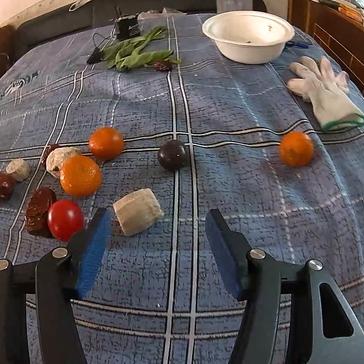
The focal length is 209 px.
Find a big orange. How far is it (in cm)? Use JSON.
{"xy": [80, 176], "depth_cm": 15.5}
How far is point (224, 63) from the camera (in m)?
0.274
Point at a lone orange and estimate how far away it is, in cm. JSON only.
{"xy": [296, 148], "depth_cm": 14.0}
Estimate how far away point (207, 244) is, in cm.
13.1
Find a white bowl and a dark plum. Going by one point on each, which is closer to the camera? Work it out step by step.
White bowl: pixel (248, 36), depth ≈ 29.4 cm
Dark plum: pixel (172, 155), depth ≈ 16.7 cm
Depths: 16.7 < 29.4
Closer to the camera: dark plum
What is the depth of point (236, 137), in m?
0.182
